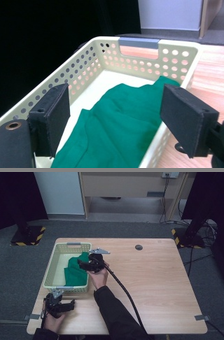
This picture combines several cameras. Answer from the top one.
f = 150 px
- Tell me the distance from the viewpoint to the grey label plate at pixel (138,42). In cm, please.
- I'd say 27.5 cm.
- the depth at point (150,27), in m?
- Approximately 1.582 m.
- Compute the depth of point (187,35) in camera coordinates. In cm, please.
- Roughly 143.1 cm.
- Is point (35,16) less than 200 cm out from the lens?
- yes
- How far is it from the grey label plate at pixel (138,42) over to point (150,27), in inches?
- 56.8 in or so.
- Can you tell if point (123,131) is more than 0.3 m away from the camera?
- no
